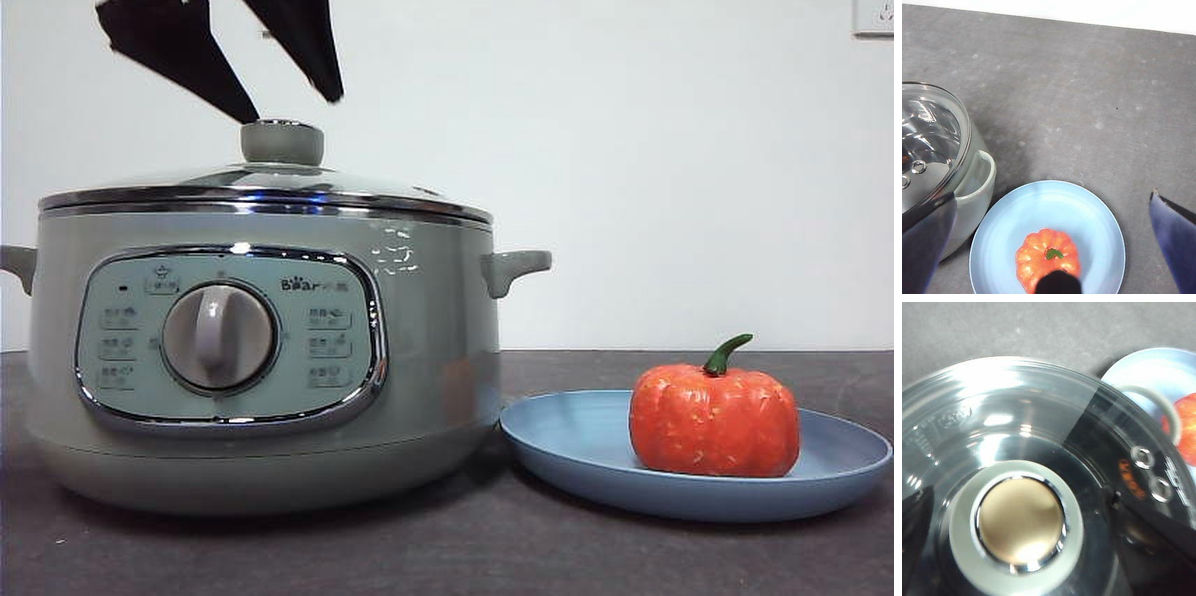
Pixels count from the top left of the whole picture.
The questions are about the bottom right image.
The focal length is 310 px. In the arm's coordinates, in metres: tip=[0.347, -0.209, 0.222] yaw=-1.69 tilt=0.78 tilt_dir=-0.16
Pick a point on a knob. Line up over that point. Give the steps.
Knob: pixel (1020, 524)
Where the gripper would land: (1017, 500)
Gap right in the image: about 0.001 m
Gap up in the image: about -0.011 m
Image right, in the arm's axes = (cos(yaw), sin(yaw)) = (cos(-1.69), sin(-1.69)) = (-0.119, -0.993)
Image up, in the arm's axes = (-sin(yaw), cos(yaw)) = (0.993, -0.119)
Move = gap right * image right + gap up * image up = 0.001 * (-0.119, -0.993) + (-0.011) * (0.993, -0.119) = (-0.011, 0.000) m
Goal = tip + move = (0.347, -0.209) + (-0.011, 0.000) = (0.336, -0.209) m
Length of the move = sqrt((-0.011)^2 + 0.000^2) = 0.011 m
Already lined up (within 0.02 m)? 0.011 < 0.02, so yes
